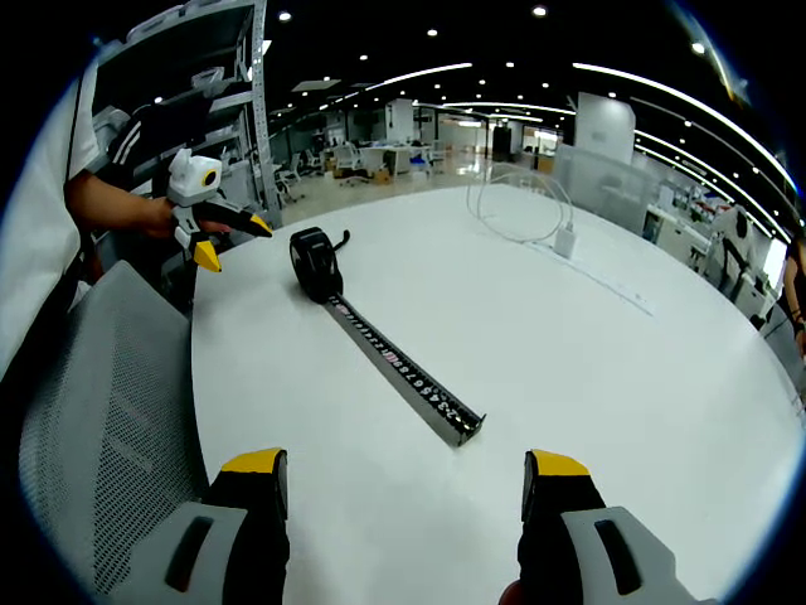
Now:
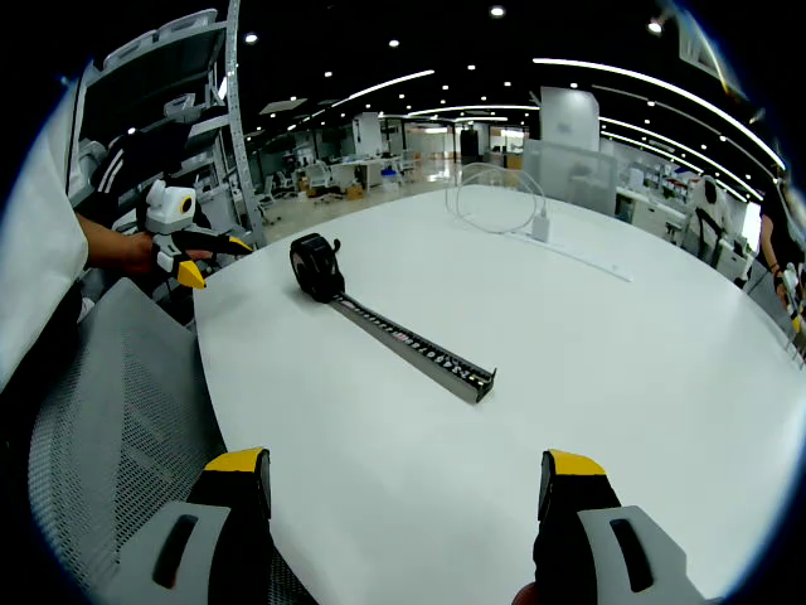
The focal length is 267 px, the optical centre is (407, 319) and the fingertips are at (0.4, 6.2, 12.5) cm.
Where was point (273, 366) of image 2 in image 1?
[257, 369]
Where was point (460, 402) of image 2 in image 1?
[441, 443]
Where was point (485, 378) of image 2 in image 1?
[472, 422]
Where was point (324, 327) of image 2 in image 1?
[315, 331]
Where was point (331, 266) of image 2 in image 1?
[330, 265]
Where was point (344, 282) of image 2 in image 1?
[342, 283]
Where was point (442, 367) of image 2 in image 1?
[428, 401]
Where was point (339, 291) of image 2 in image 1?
[336, 293]
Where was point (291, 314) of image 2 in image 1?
[284, 312]
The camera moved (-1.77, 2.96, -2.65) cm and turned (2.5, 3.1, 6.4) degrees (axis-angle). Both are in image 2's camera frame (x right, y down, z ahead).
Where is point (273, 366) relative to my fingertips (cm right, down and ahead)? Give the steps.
Match in image 1: (257, 369)
Lens distortion: too large to triangulate
Depth by eye: about 25.5 cm
Right of the camera: about -14.2 cm
Down from the camera: about 4.9 cm
Offset = (right, down, depth) - fingertips = (-14.2, 4.9, 25.5) - (0.4, 6.2, 12.5) = (-14.6, -1.3, 13.0) cm
Between the fingers? no
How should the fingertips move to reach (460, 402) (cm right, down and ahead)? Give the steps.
Match in image 1: (441, 443)
Lens distortion: too large to triangulate
Depth by eye: about 20.9 cm
Right of the camera: about 4.3 cm
Down from the camera: about 6.8 cm
Offset = (right, down, depth) - fingertips = (4.3, 6.8, 20.9) - (0.4, 6.2, 12.5) = (3.9, 0.6, 8.4) cm
Between the fingers? no
